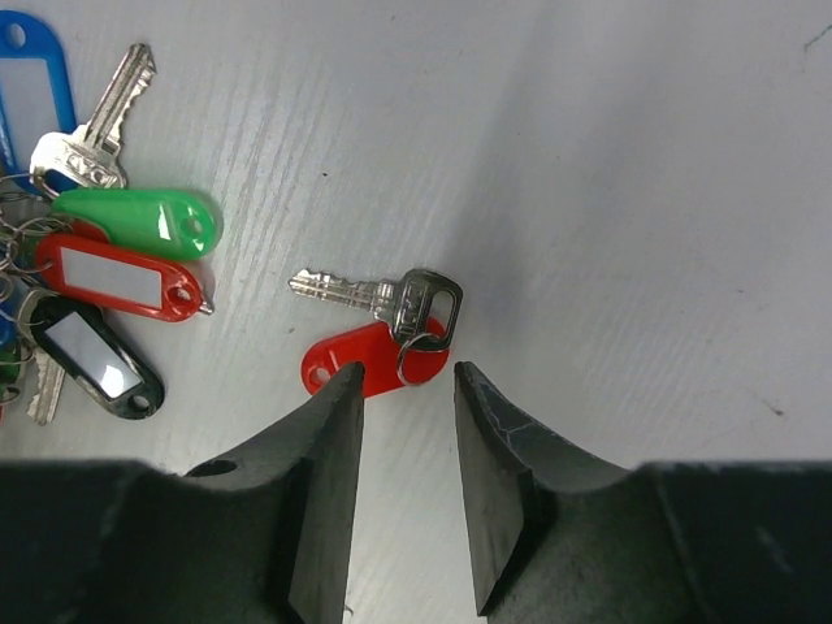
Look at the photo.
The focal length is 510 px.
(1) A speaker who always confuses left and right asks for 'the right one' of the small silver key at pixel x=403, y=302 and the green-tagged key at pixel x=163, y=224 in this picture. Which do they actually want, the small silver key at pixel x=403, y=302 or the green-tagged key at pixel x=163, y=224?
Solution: the green-tagged key
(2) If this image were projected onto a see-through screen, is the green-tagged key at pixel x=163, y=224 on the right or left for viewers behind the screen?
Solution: right
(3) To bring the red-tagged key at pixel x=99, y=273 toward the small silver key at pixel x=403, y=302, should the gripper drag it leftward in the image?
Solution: no
